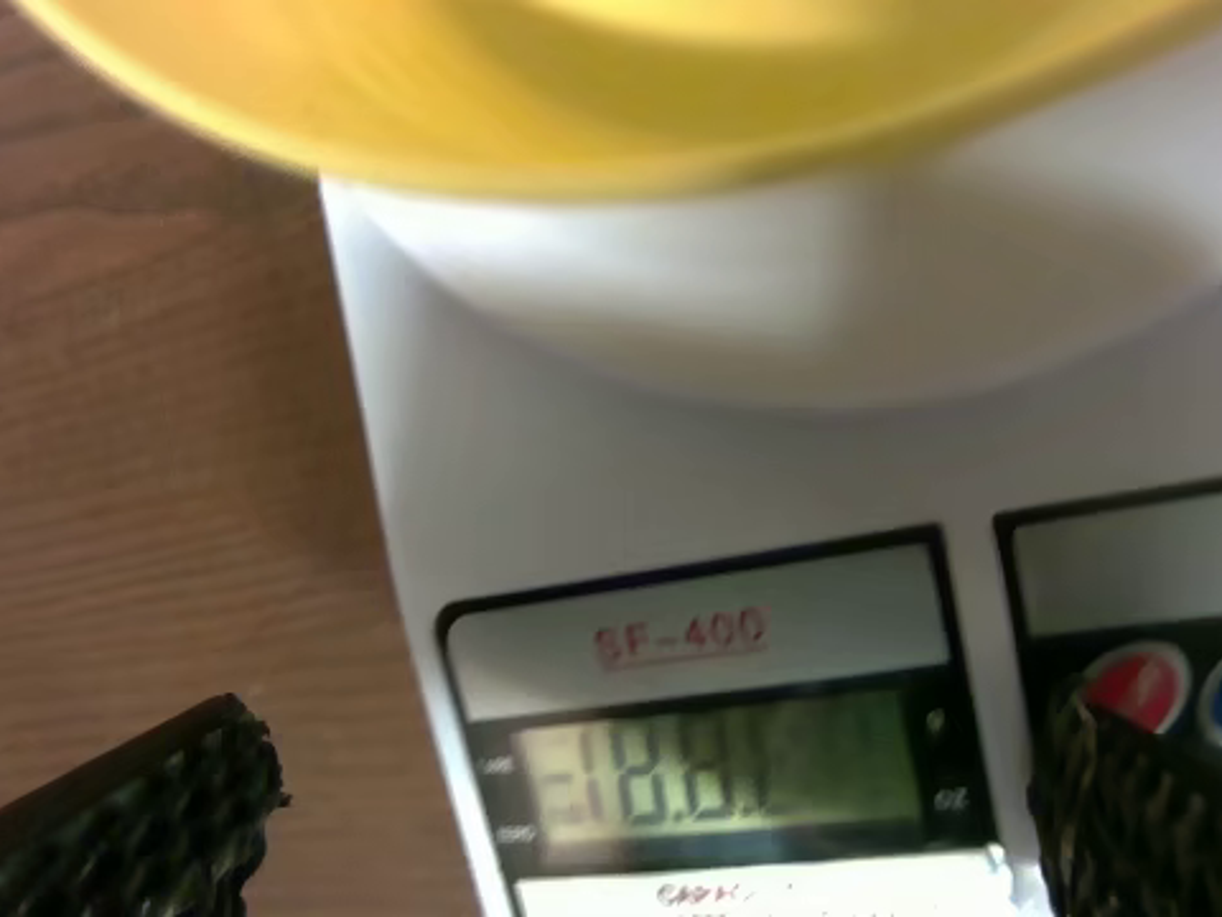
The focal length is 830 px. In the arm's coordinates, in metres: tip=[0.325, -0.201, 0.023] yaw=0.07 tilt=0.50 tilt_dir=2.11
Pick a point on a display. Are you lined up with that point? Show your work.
Display: at (724, 762)
Going straight down, the gripper lands at: (670, 720)
Gap right in the picture ~ 0.007 m
Gap up in the picture ~ -0.005 m
Picture right, in the arm's axes = (cos(yaw), sin(yaw)) = (cos(0.07), sin(0.07)) = (0.998, 0.070)
Picture up, in the arm's axes = (-sin(yaw), cos(yaw)) = (-0.070, 0.998)
Move = gap right * picture right + gap up * picture up = 0.007 * (0.998, 0.070) + (-0.005) * (-0.070, 0.998) = (0.007, -0.005) m
Goal = tip + move = (0.325, -0.201) + (0.007, -0.005) = (0.332, -0.206) m
Length of the move = sqrt(0.007**2 + (-0.005)**2) = 0.009 m
Lined up (within 0.02 m)? 0.009 < 0.02, so yes
